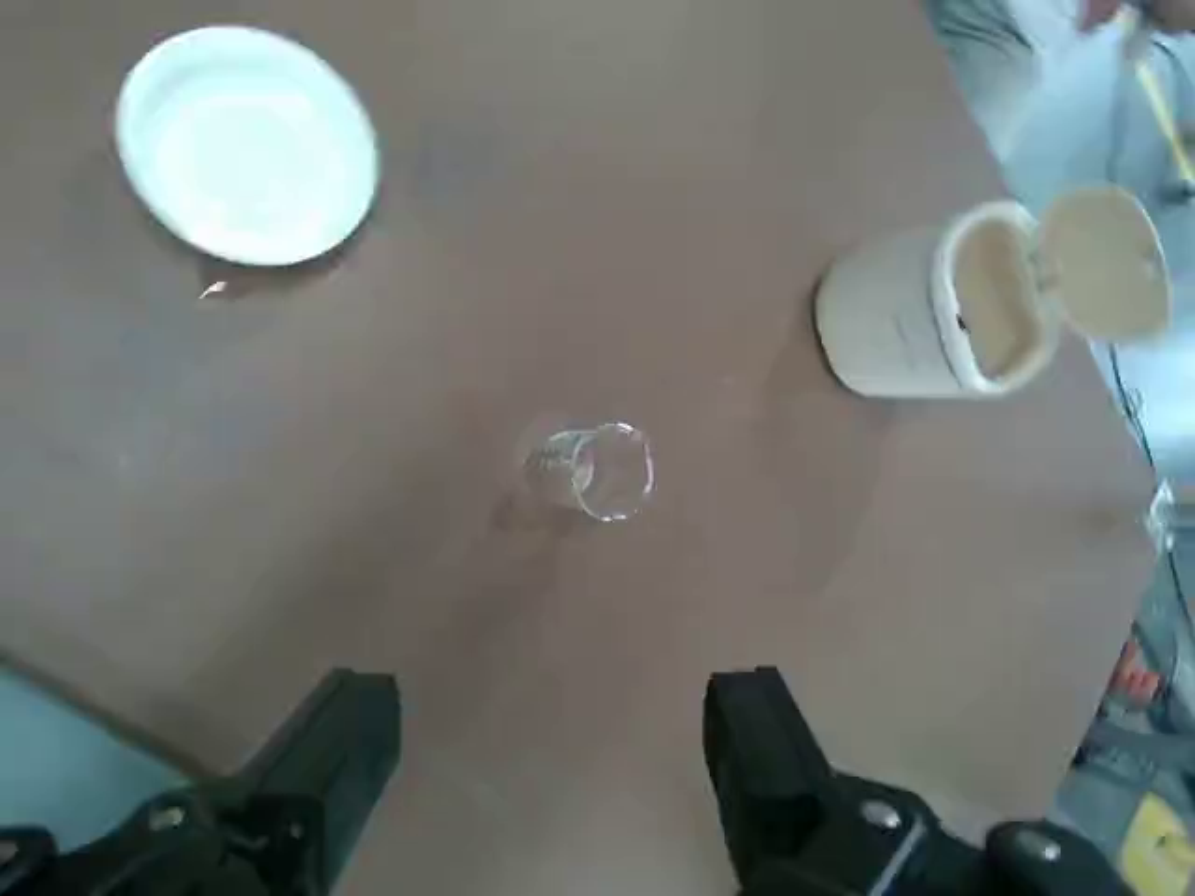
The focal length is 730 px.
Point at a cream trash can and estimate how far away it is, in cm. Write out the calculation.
Position in the image: (956, 312)
Edges: (964, 215), (1022, 384)
Apparent span = sqrt((1022 - 964)^2 + (384 - 215)^2) = 179 px
True span: about 13.2 cm
Distance from the camera = focal length * true span / apparent span = 730 * 13.2 / 179 = 53.8 cm
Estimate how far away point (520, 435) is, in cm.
48.7
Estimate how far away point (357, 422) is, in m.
0.437
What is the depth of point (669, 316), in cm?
54.3
